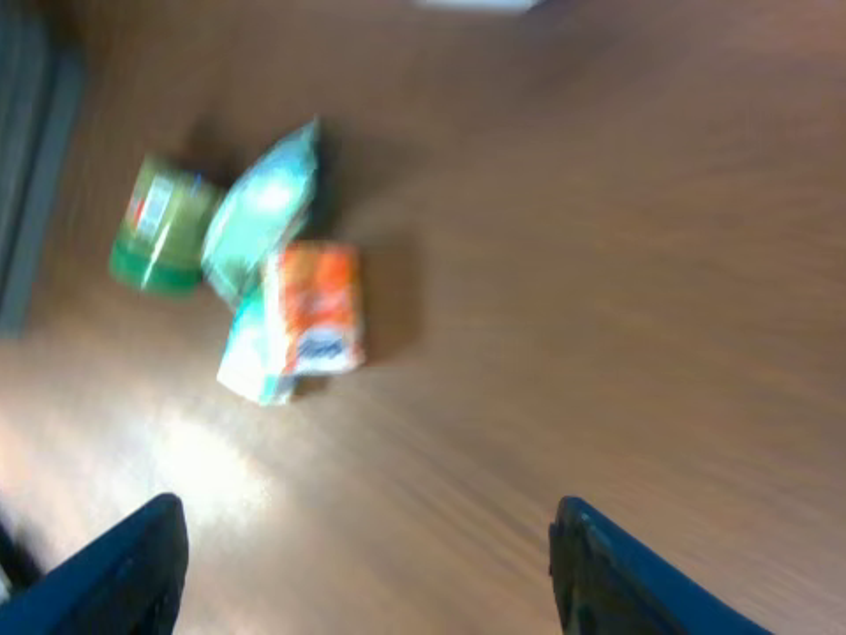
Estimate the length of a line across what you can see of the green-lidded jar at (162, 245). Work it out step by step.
True size ~ 9.3 cm
Opposite edges: (146, 291), (188, 174)
Size in pixels = sqrt((188 - 146)**2 + (291 - 174)**2) = 124 px
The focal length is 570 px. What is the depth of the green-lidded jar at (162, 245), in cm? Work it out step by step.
Depth = focal length * true size / size in pixels = 570 * 9.3 / 124 = 42.8 cm
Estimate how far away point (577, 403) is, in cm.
29.1
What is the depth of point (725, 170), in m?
0.260
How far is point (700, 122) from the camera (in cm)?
26.8
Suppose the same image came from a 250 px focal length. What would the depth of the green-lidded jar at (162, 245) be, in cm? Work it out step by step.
Depth = focal length * true size / size in pixels = 250 * 9.3 / 124 = 18.8 cm
